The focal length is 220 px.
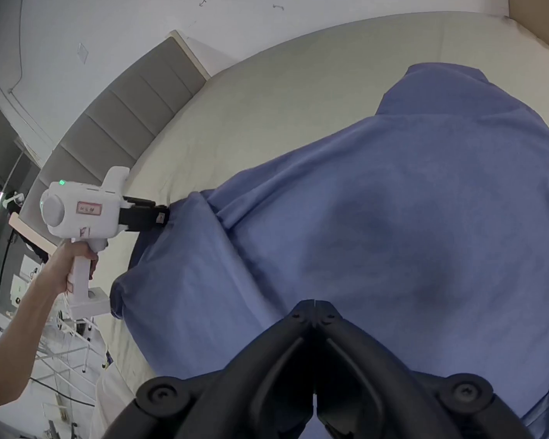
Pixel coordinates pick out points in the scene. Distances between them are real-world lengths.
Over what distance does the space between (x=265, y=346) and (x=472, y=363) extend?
0.14m

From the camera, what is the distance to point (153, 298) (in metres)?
0.27

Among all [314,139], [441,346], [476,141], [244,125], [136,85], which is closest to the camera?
[441,346]

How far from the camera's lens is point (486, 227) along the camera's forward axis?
0.12m

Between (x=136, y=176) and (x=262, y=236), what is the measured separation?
689mm

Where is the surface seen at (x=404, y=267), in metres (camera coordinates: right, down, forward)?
(0.097, 0.038, 0.145)

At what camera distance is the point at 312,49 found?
0.52 metres

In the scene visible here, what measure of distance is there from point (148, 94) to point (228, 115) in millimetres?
694

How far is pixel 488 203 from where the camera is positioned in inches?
4.86

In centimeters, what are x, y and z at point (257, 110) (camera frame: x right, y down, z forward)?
(-4.0, -22.0, 41.6)

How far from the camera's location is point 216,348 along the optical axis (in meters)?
0.19

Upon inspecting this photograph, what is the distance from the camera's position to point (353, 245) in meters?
0.18

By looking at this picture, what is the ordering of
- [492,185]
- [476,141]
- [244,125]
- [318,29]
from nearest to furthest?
[492,185]
[476,141]
[244,125]
[318,29]

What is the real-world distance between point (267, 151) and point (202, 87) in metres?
0.97

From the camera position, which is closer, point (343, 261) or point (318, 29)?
point (343, 261)

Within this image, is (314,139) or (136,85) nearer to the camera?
(314,139)

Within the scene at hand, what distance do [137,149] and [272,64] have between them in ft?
2.25

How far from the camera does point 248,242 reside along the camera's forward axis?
9.39 inches

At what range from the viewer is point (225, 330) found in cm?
19.5

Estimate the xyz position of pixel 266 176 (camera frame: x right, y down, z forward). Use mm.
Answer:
(-10, -52, 268)

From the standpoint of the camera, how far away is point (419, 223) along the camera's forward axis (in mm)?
152

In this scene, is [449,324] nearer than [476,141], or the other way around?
[449,324]

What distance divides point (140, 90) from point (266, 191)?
39.73 inches
